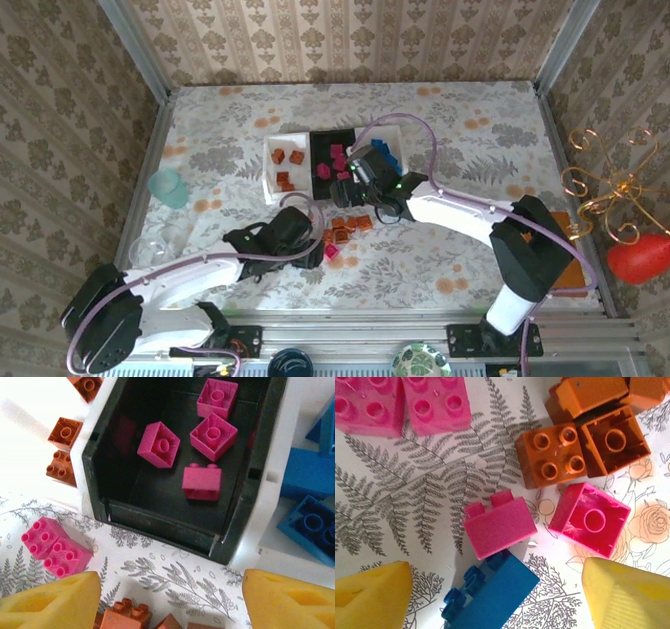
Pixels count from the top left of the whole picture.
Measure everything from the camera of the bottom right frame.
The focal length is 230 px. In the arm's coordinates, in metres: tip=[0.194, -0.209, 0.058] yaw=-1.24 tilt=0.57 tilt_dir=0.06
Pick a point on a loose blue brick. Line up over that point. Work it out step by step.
Loose blue brick: at (490, 596)
Going straight down, the gripper lands at: (490, 561)
Error right in the picture ~ -0.001 m
Error up in the picture ~ -0.015 m
Picture right, in the arm's axes = (cos(yaw), sin(yaw)) = (cos(-1.24), sin(-1.24)) = (0.325, -0.946)
Picture up, in the arm's axes = (-sin(yaw), cos(yaw)) = (0.946, 0.325)
Move = error right * picture right + error up * picture up = -0.001 * (0.325, -0.946) + (-0.015) * (0.946, 0.325) = (-0.015, -0.004) m
New position = tip + move = (0.194, -0.209) + (-0.015, -0.004) = (0.179, -0.213) m
Length of the move = sqrt((-0.015)**2 + (-0.004)**2) = 0.016 m
Lined up to begin with (within 0.02 m)? 0.016 < 0.02, so yes
